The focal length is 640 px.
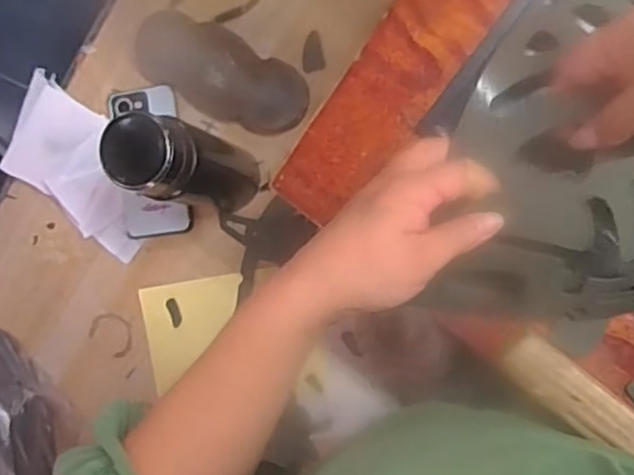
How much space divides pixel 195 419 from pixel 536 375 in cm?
21.2

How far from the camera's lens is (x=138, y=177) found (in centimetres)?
51.8

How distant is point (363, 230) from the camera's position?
13.46 inches

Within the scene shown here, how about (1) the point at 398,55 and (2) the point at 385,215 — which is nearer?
(2) the point at 385,215

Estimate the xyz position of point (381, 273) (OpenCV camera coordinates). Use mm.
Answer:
(34, 21, 343)

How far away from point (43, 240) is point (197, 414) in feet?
1.717

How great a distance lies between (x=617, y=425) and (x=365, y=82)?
0.895ft

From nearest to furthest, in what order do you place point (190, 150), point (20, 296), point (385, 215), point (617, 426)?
point (385, 215) < point (617, 426) < point (190, 150) < point (20, 296)

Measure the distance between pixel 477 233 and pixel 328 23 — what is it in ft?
1.401

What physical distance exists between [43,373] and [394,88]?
0.584 m

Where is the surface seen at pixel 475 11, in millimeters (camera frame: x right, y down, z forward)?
(101, -141, 425)

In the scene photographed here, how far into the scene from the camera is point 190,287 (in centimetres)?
74.5

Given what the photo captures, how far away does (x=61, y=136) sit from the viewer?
754mm

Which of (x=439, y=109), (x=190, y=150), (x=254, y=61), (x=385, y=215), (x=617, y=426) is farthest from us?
(x=254, y=61)

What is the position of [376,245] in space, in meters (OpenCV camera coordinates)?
(0.032, 0.005, 0.342)

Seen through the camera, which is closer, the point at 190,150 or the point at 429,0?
the point at 429,0

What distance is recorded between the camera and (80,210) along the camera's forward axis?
75.9 centimetres

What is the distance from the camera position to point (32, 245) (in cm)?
79.4

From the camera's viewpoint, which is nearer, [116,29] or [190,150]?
[190,150]

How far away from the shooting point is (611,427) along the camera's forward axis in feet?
1.253

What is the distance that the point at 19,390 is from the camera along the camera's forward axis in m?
0.721

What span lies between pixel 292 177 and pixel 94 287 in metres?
0.425

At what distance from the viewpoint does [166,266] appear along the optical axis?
0.754 meters
